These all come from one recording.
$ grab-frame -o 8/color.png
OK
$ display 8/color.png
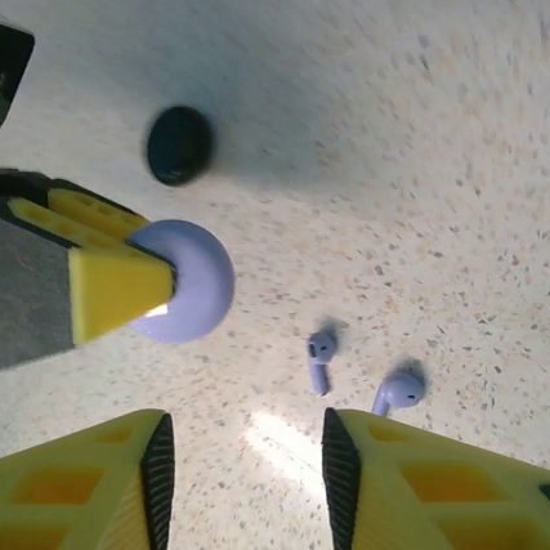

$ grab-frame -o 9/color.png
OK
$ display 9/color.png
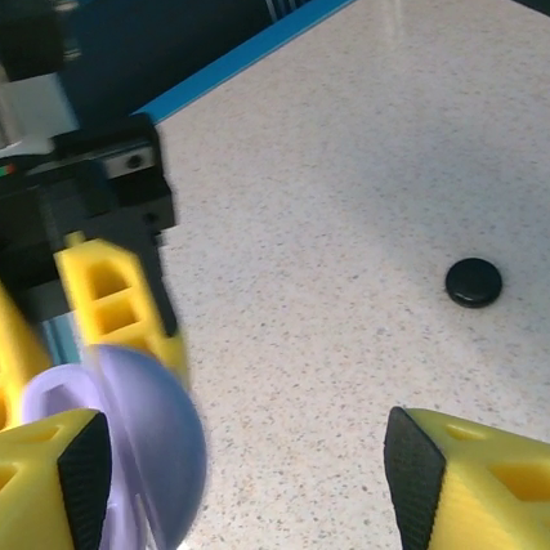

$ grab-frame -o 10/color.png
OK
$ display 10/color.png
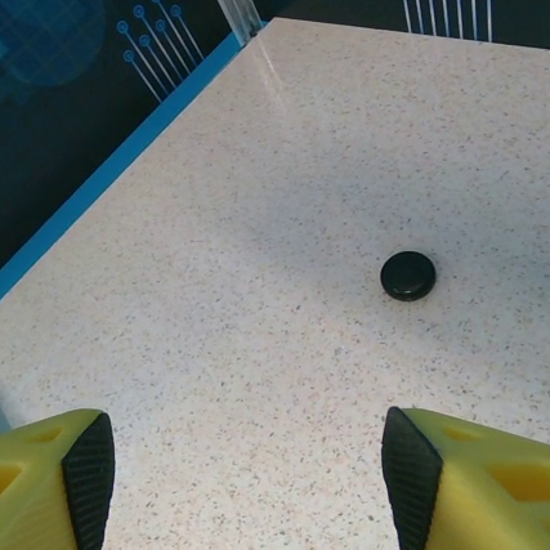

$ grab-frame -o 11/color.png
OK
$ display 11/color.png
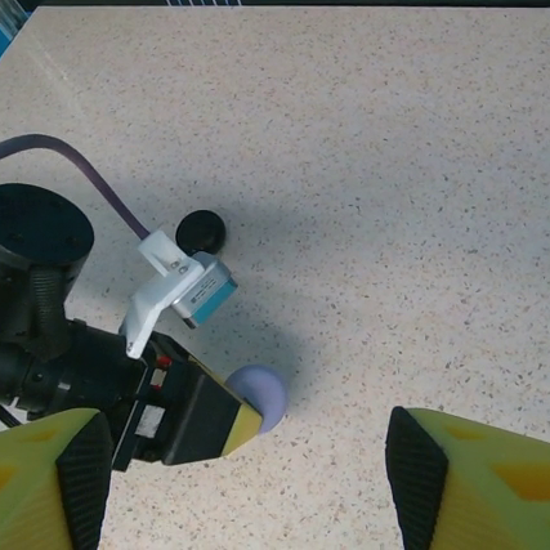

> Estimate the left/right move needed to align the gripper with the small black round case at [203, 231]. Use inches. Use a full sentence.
The left/right displacement of the small black round case at [203, 231] relative to the tool tip is 1.5 inches to the left.
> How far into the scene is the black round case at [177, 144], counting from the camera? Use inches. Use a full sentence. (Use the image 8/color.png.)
Relative to the camera, the black round case at [177, 144] sits at a depth of 11.7 inches.
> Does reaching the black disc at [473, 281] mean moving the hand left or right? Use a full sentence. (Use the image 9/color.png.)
To grasp the black disc at [473, 281], the jaws have to slide right.
